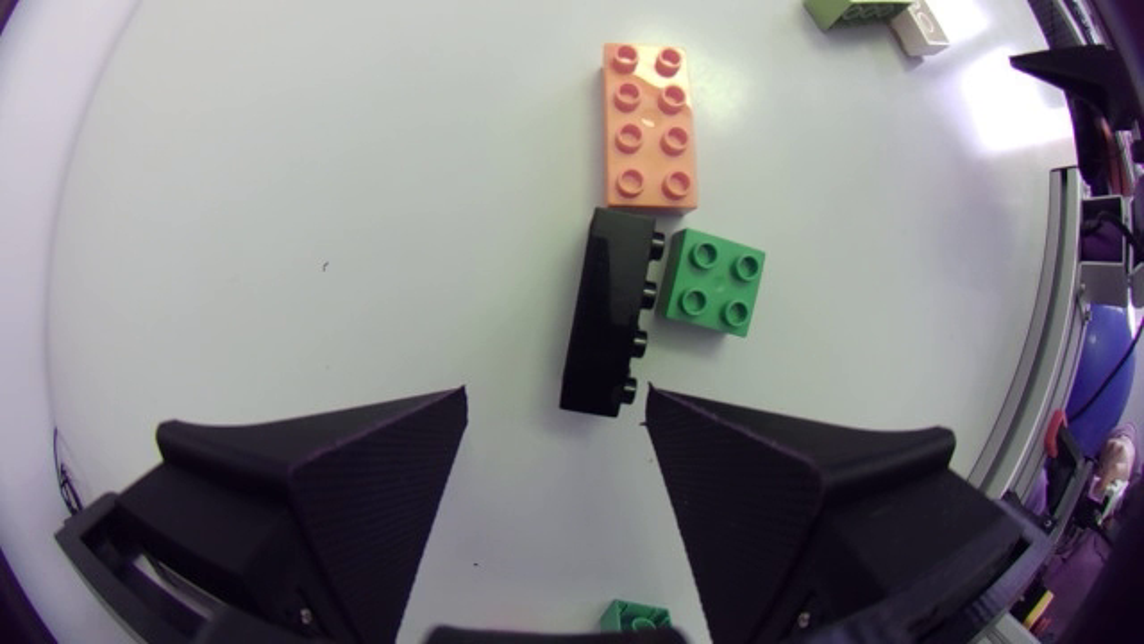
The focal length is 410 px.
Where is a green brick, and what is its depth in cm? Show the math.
Pixel: (715, 285)
Opposite edges: (699, 327), (721, 238)
Size in the image = sqrt((721 - 699)^2 + (327 - 238)^2) = 92 px
Real size ≈ 3.1 cm
Depth = focal length * real size / size in the image = 410 * 3.1 / 92 = 13.8 cm
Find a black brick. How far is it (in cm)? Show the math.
Pixel: (608, 313)
Opposite edges: (594, 413), (631, 212)
Size in the image = sqrt((631 - 594)^2 + (413 - 212)^2) = 204 px
Real size ≈ 6.3 cm
Depth = focal length * real size / size in the image = 410 * 6.3 / 204 = 12.7 cm
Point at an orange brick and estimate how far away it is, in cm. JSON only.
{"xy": [649, 122], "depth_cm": 12.9}
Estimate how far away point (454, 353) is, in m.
0.16
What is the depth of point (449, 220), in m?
0.15
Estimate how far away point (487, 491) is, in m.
0.16
